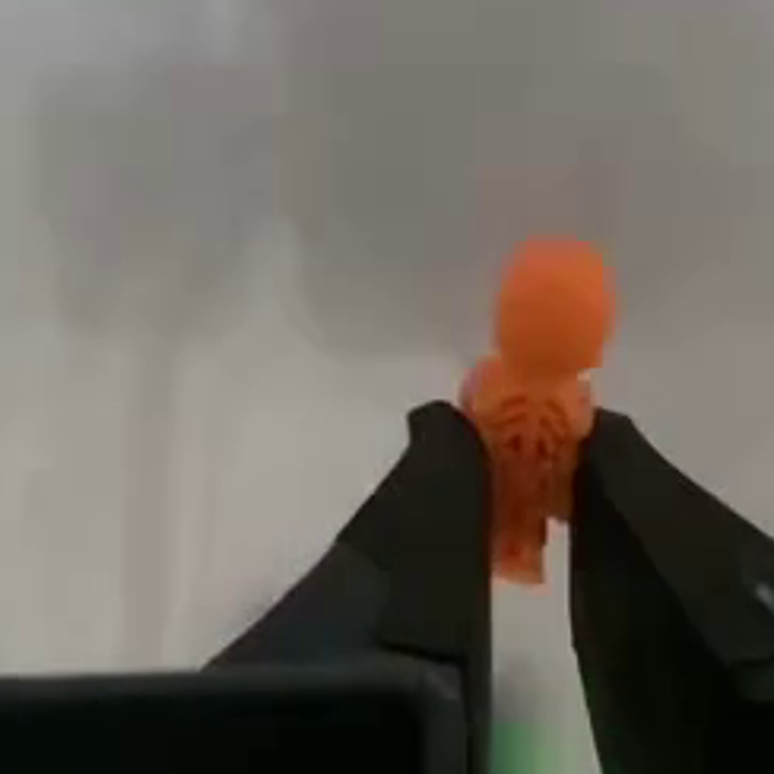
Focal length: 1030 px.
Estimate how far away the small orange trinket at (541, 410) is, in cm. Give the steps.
Actual size: about 1.3 cm
Endpoints: (465, 389), (590, 424)
Size in pixels = sqrt((590 - 465)^2 + (424 - 389)^2) = 130 px
Depth = focal length * actual size / size in pixels = 1030 * 1.3 / 130 = 10.3 cm
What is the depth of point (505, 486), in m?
0.088
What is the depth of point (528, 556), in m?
0.098
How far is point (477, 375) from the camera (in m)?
0.103
